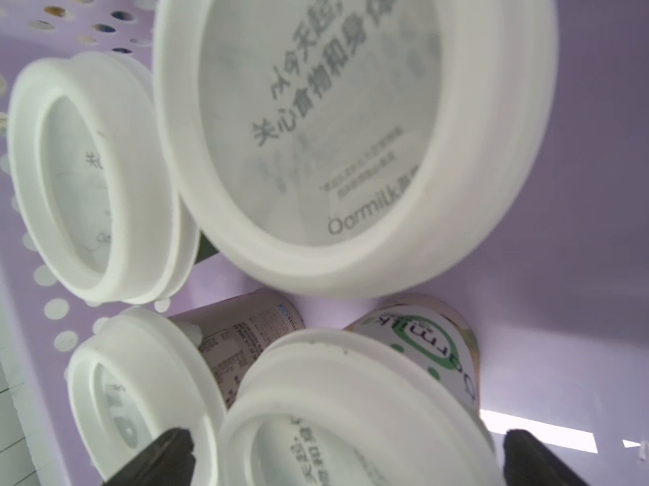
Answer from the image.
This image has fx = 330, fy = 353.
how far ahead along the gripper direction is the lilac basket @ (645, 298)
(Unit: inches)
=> roughly 0.8 inches
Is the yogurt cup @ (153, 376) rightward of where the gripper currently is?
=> no
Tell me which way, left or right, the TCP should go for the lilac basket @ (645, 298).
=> right
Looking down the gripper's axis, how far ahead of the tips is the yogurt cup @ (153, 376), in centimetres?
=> roughly 1.2 centimetres
